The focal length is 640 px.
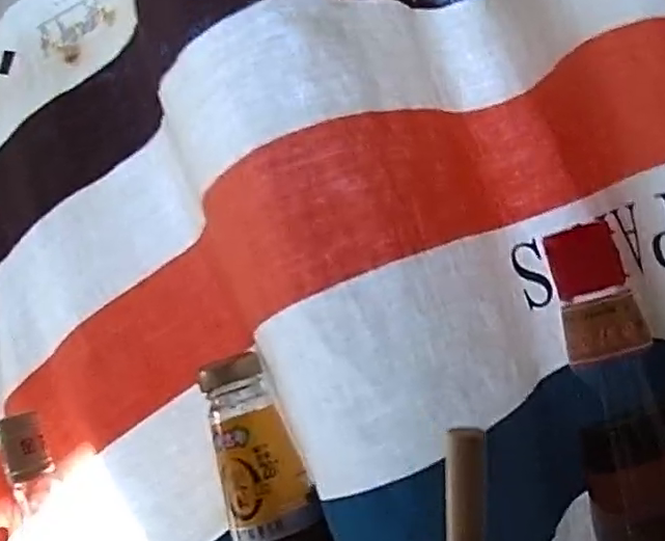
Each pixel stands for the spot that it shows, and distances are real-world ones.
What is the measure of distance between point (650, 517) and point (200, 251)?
258mm

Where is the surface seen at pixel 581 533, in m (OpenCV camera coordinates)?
(0.122, 0.128, 0.276)

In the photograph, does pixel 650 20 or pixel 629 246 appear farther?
pixel 629 246

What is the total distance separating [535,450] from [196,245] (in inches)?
7.79

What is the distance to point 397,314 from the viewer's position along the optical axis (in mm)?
242

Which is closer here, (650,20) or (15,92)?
(650,20)

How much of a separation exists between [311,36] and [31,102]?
0.190 meters

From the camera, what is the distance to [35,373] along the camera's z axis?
341 mm

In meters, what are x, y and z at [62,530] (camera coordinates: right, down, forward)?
(-0.151, 0.127, 0.300)

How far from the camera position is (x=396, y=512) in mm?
229

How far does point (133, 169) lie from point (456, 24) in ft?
0.614

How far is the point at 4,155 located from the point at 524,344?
316mm

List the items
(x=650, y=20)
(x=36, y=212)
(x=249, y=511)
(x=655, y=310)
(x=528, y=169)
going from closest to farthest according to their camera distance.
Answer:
1. (x=650, y=20)
2. (x=655, y=310)
3. (x=249, y=511)
4. (x=528, y=169)
5. (x=36, y=212)

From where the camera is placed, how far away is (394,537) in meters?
0.228

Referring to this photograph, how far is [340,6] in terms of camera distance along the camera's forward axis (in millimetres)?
277

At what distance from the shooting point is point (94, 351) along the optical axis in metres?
0.330

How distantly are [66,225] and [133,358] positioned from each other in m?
0.084

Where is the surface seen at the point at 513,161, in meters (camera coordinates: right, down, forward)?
(0.089, -0.058, 0.313)

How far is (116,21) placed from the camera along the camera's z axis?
34.1 cm

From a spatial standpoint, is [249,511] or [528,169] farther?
[528,169]

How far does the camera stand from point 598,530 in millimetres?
268

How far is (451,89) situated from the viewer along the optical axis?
31.4cm

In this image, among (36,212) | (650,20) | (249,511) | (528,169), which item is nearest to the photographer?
(650,20)
